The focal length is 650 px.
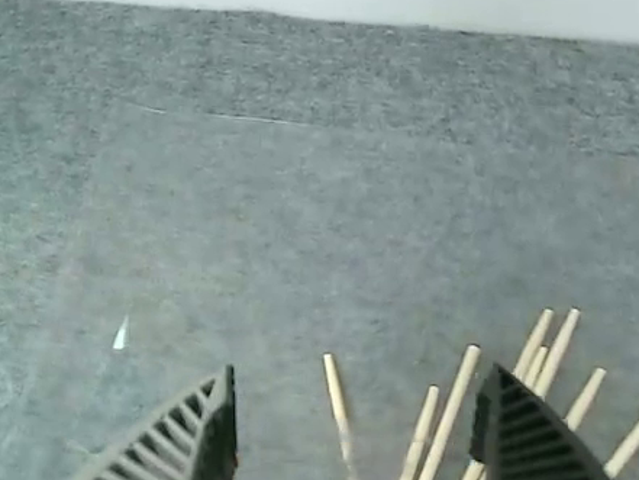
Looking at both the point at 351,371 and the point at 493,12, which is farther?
the point at 493,12

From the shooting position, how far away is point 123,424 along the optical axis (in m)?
0.310

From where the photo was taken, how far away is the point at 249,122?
0.400 meters

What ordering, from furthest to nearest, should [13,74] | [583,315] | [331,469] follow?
[13,74]
[583,315]
[331,469]

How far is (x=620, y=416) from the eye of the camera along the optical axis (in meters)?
0.320

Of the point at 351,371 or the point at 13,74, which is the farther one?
the point at 13,74

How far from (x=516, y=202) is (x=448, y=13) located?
0.138m

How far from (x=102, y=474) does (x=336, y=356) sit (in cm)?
24.1

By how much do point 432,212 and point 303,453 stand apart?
0.152 metres

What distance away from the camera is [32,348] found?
1.074ft

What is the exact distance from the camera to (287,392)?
0.321 metres

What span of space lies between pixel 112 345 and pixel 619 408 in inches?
9.99

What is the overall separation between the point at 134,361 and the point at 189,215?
0.293 ft

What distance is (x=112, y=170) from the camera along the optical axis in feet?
1.250

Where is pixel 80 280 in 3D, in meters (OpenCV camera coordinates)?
(-0.129, 0.022, 0.346)

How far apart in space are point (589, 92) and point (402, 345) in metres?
0.206

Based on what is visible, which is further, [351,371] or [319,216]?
[319,216]

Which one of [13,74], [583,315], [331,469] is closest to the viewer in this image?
[331,469]

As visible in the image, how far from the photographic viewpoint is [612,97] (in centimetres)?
41.5

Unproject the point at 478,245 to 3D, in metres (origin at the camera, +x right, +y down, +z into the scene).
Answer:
(0.087, 0.003, 0.363)

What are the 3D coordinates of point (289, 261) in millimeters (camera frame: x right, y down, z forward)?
(-17, 12, 356)

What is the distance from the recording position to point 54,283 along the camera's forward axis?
34.5cm

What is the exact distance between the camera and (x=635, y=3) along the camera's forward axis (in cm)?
41.5
